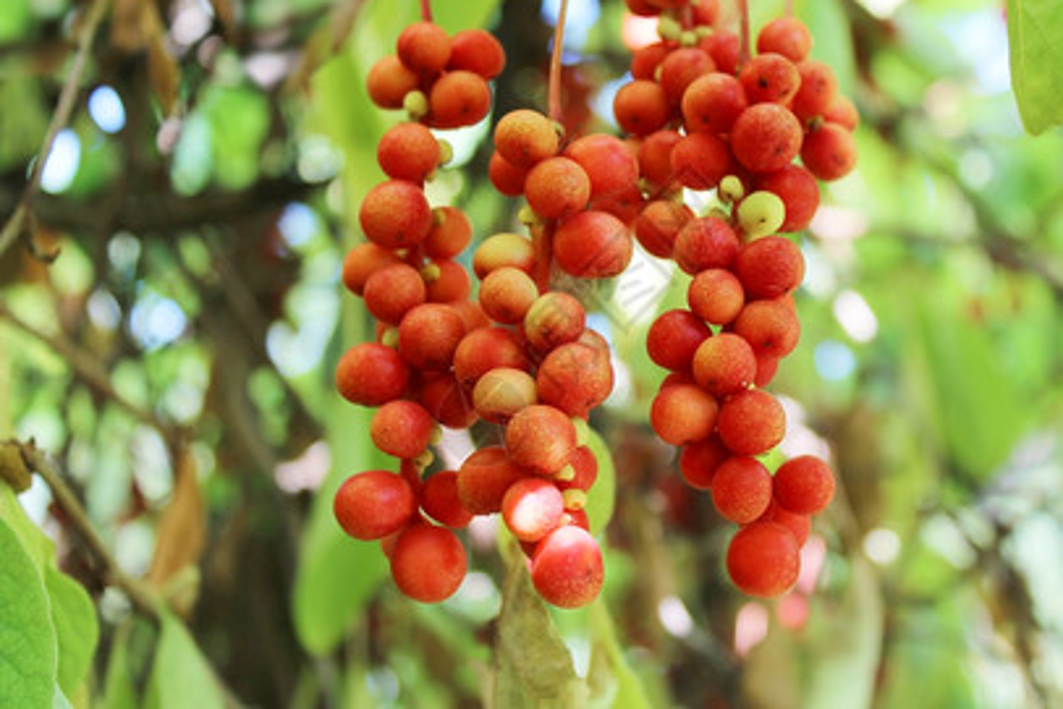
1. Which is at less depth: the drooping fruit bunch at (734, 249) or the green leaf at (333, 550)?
the drooping fruit bunch
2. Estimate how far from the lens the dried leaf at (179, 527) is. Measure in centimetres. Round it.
about 31 centimetres
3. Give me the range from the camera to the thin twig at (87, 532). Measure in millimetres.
about 269 millimetres
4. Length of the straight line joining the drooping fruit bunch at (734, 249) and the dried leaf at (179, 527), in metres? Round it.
about 0.13 metres
